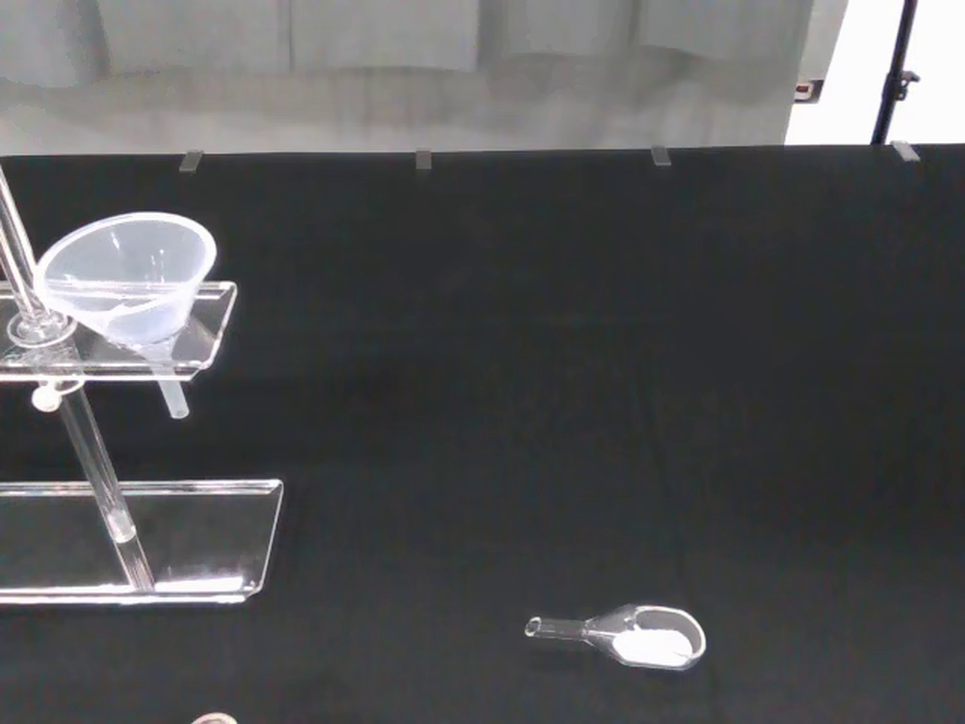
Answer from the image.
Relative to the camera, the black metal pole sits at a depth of 1395 mm.
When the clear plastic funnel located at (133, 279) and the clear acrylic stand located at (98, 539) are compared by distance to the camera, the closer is the clear plastic funnel.
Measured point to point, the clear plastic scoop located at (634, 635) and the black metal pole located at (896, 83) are 1146 mm apart.
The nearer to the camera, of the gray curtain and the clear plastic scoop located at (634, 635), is the clear plastic scoop.
